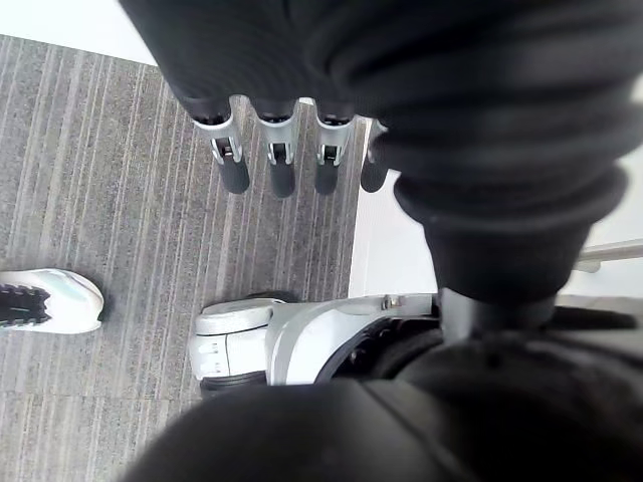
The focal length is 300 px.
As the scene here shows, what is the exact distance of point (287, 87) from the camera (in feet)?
0.222

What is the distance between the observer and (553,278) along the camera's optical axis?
0.204ft

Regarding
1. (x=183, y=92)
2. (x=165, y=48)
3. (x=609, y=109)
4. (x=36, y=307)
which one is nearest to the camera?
(x=609, y=109)

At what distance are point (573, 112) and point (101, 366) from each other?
2.103 ft

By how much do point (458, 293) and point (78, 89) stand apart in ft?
2.233

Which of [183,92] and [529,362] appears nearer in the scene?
[529,362]

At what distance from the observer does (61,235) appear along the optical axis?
0.486 m

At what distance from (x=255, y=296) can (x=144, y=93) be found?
0.398 metres

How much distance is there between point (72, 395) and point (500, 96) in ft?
2.200

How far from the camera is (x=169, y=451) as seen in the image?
0.155ft

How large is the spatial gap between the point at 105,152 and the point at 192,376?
403mm

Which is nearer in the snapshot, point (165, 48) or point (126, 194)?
point (165, 48)

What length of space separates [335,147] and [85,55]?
1.957 feet

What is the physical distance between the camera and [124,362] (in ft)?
1.628

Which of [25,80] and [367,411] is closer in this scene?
[367,411]

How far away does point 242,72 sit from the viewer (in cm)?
6.5

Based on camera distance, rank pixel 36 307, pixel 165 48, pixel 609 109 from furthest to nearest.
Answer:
1. pixel 36 307
2. pixel 165 48
3. pixel 609 109

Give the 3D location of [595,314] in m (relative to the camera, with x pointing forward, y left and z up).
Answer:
(0.077, -0.066, -0.017)

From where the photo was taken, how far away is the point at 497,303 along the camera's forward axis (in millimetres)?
67

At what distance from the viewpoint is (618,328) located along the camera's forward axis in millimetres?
72

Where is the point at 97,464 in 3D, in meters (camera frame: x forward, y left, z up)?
(0.483, 0.382, -0.351)

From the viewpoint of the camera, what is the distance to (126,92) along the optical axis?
515 millimetres

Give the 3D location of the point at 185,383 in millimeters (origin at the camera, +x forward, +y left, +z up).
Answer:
(514, 251, -229)
